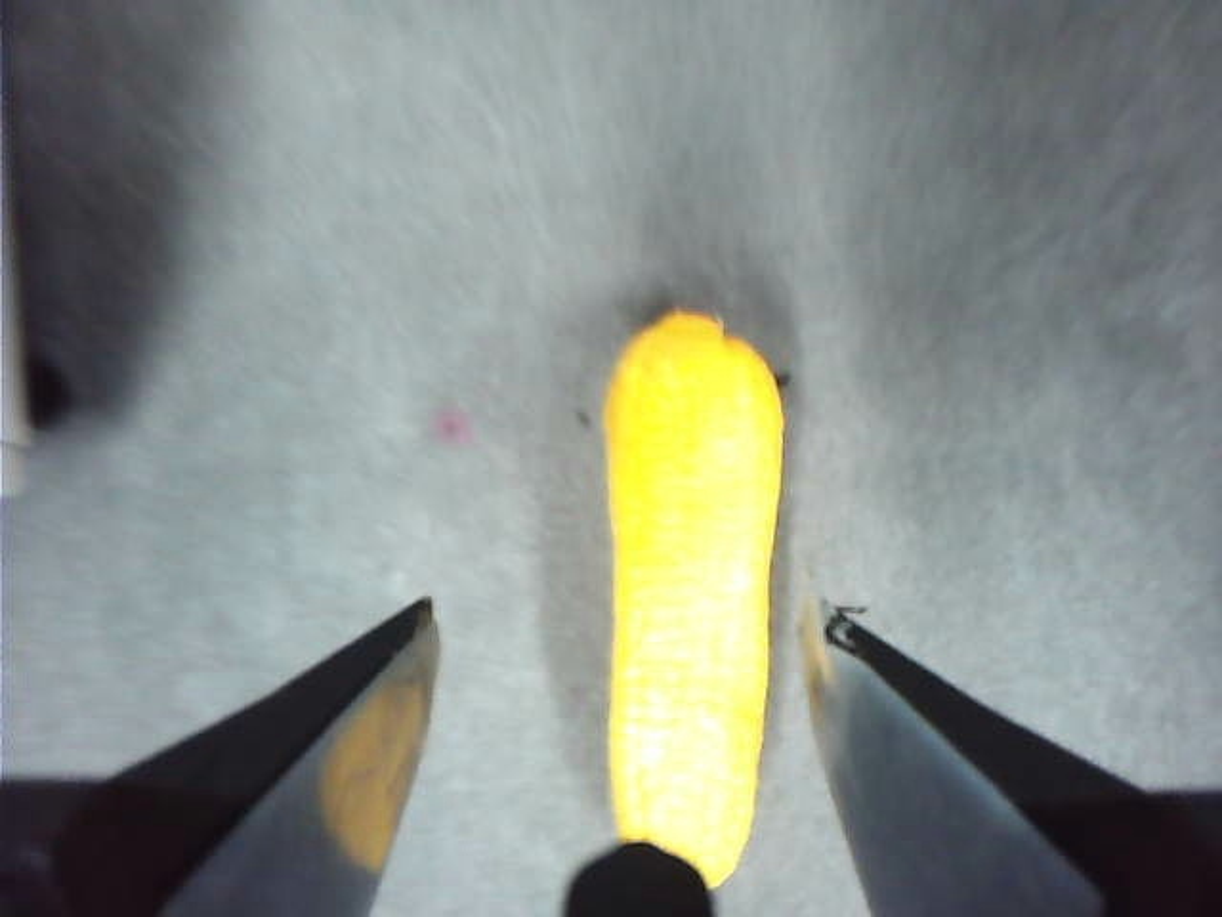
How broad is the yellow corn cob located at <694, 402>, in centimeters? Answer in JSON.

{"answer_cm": 3.5}

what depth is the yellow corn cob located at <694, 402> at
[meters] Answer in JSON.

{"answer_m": 0.190}

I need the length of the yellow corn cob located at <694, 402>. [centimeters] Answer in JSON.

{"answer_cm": 12.2}

